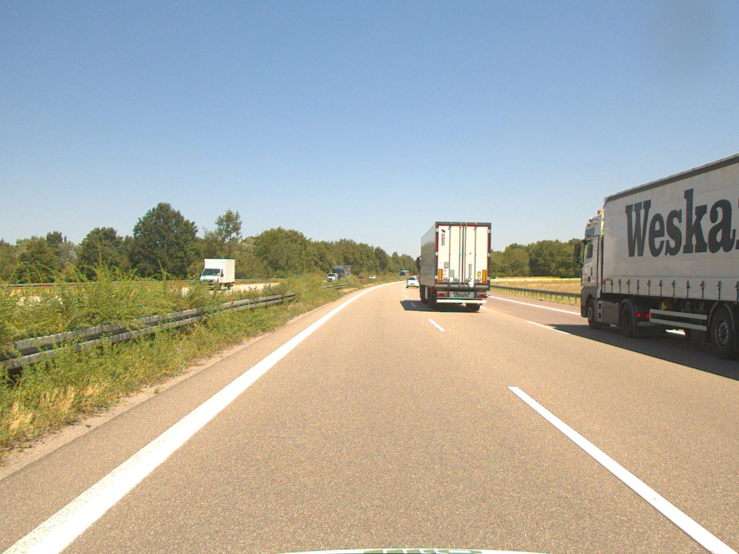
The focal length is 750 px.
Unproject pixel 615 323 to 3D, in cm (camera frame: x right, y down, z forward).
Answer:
(765, 140, 2307)

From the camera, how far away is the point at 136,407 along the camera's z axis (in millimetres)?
8577

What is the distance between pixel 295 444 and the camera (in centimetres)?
682

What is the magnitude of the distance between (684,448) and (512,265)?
88.6 ft

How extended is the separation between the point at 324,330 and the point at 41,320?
461 inches

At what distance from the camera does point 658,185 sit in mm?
19082

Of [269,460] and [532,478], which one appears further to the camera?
[269,460]

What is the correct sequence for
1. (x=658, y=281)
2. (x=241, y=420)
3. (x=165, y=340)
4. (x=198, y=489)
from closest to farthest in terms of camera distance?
(x=198, y=489), (x=241, y=420), (x=165, y=340), (x=658, y=281)

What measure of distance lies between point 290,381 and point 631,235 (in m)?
13.4

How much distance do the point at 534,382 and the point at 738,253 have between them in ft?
21.6

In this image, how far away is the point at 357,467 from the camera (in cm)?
606

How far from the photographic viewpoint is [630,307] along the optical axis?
21050mm

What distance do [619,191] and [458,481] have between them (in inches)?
712

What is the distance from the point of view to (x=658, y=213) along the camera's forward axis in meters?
19.0

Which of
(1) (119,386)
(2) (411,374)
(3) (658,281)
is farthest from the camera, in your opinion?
(3) (658,281)

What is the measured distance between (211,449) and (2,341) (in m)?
3.25

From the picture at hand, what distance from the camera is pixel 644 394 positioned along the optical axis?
10070 mm

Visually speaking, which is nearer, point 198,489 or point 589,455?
point 198,489

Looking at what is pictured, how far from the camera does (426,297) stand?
44.4 m

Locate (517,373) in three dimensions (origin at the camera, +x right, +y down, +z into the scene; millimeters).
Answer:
(2413, 1500, 12117)

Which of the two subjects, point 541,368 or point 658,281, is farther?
point 658,281

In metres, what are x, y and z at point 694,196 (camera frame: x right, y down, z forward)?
(7.44, -1.75, 16.90)

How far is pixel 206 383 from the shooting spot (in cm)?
1054
